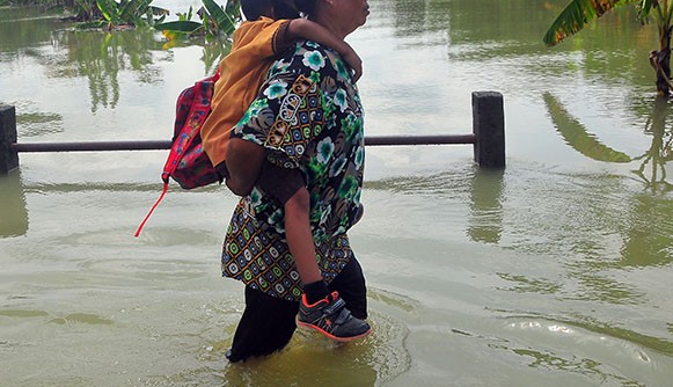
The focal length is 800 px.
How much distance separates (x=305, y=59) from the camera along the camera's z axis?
2.43m

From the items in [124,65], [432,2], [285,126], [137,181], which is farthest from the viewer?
[432,2]

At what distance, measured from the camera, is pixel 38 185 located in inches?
240

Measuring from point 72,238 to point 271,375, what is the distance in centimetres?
237

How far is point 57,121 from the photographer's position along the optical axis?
9.10 meters

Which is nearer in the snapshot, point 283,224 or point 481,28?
point 283,224

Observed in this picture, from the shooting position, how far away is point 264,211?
8.62 feet

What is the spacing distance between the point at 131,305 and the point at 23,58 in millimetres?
14530

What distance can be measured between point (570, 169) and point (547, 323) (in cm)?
278

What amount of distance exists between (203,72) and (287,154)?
11197 mm

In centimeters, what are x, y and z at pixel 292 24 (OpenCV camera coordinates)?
(-14, -52, 244)

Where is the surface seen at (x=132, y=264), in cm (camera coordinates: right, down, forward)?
(-112, 39, 433)

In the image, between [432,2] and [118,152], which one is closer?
[118,152]

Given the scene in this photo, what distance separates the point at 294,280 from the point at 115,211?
3.05 metres

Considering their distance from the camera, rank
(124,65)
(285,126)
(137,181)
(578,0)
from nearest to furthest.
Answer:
(285,126)
(137,181)
(578,0)
(124,65)

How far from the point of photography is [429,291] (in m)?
3.86

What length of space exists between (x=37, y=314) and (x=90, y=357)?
604 mm

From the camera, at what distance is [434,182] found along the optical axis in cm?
581

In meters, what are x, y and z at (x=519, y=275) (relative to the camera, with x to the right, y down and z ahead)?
(0.91, 0.41, 4.03)

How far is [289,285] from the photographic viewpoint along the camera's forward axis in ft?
8.92

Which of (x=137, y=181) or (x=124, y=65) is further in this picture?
(x=124, y=65)

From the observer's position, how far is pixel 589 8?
835 cm

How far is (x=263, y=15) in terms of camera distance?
275cm
